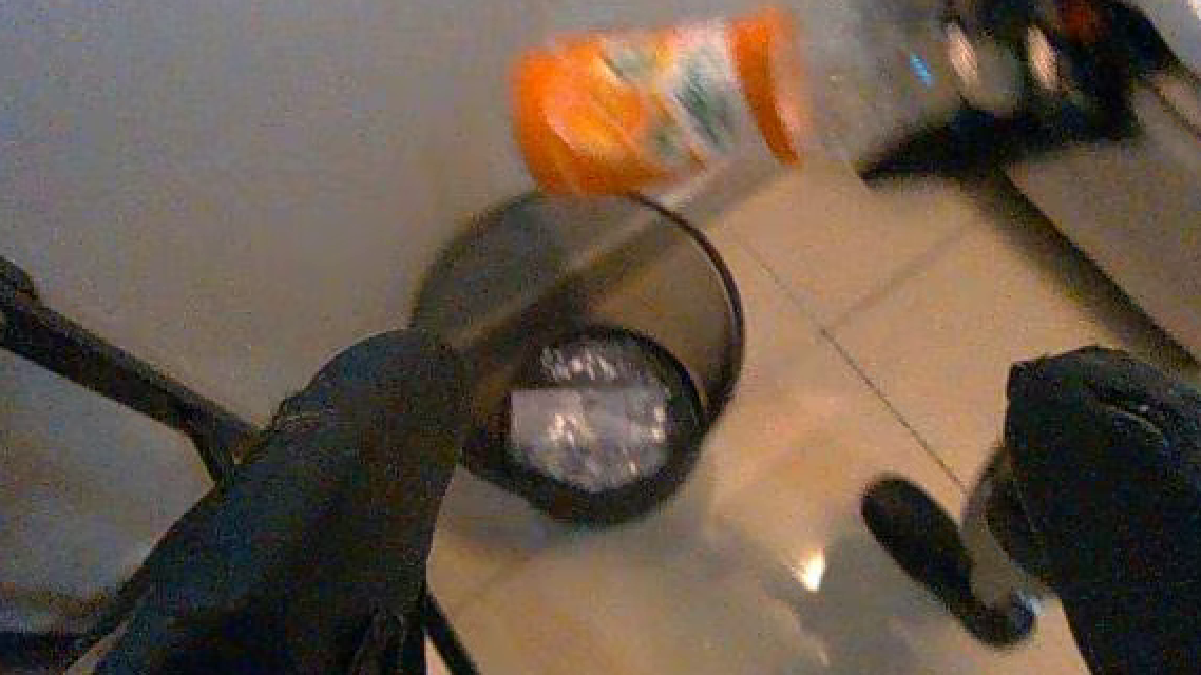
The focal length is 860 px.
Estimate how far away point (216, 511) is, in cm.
6.5
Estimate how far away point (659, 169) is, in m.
0.288
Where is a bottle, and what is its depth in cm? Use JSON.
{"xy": [621, 110], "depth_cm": 28.0}
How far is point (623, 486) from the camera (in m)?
0.764
